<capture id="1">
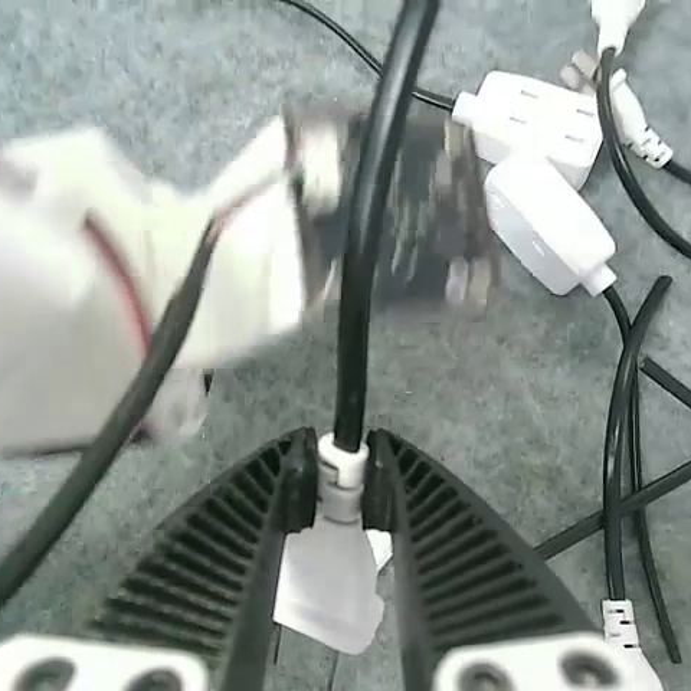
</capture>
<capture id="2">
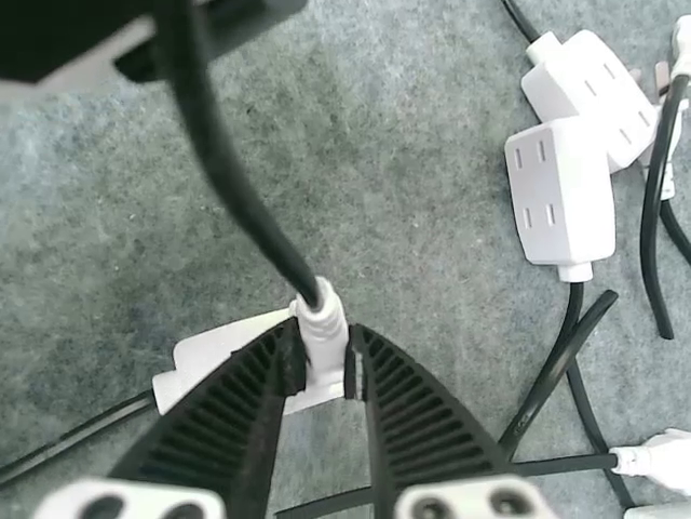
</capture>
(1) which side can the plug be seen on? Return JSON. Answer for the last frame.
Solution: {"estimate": "right"}
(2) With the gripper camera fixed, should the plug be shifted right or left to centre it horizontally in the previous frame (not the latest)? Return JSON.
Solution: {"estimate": "left"}
